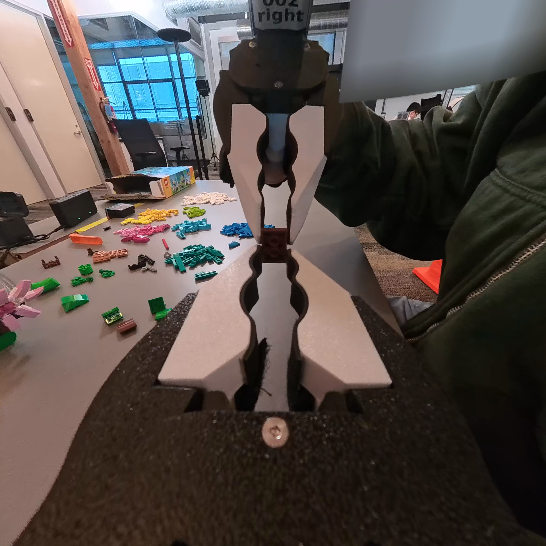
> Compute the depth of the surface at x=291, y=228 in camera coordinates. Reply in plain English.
The estimated depth of the surface at x=291, y=228 from the camera is 149mm.
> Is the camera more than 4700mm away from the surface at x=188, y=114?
no
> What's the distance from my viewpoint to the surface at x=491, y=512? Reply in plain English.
From the lens, the surface at x=491, y=512 is about 42mm away.
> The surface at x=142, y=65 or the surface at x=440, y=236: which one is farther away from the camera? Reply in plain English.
Between the surface at x=142, y=65 and the surface at x=440, y=236, the greater distance from the camera belongs to the surface at x=142, y=65.
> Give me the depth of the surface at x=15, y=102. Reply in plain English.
The range from the camera to the surface at x=15, y=102 is 3133mm.
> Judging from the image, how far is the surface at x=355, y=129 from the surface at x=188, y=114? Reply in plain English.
The surface at x=188, y=114 lies at a distance from the surface at x=355, y=129 of about 3654mm.
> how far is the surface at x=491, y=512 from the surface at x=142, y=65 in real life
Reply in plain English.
The surface at x=142, y=65 and the surface at x=491, y=512 are 6898mm apart.
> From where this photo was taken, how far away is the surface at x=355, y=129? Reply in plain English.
From the lens, the surface at x=355, y=129 is about 244mm away.
